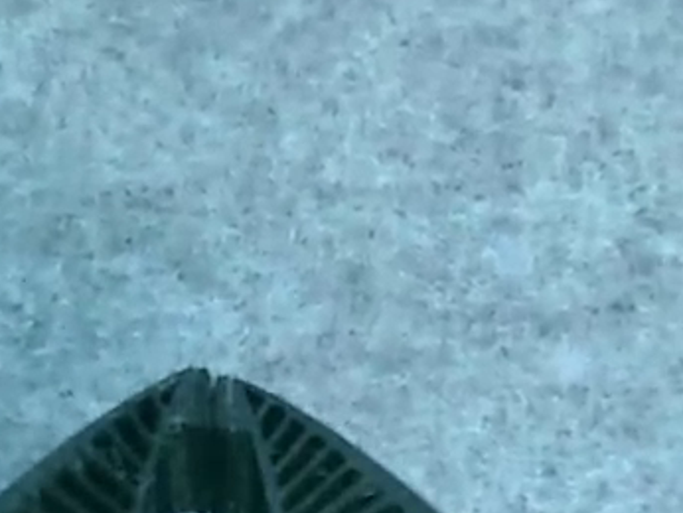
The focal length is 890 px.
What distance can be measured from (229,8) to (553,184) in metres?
0.06

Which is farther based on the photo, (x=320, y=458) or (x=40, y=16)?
(x=40, y=16)

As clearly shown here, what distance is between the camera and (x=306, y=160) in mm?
135

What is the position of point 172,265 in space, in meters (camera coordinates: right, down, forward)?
(-0.025, 0.001, 0.129)

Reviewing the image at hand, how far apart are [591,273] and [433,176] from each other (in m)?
0.03

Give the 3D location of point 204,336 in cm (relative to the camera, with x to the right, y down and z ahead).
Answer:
(-2.0, 1.2, 12.9)

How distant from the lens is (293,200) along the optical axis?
0.439ft

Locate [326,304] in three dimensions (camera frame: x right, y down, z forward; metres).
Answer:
(-0.002, 0.007, 0.133)

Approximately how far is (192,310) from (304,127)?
3.3 centimetres

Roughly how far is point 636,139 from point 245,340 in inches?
2.76

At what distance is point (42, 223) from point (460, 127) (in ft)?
0.21

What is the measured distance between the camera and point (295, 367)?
0.13 metres

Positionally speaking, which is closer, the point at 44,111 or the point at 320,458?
the point at 320,458

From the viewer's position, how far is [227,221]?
0.431 feet

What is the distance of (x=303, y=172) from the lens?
13.4 cm

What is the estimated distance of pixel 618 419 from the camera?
0.460ft

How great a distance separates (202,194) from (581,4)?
6.9 cm

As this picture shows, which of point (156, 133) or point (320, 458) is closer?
point (320, 458)

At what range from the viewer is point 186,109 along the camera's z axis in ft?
0.43

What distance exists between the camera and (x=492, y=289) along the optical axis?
0.14 metres

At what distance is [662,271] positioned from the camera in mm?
144
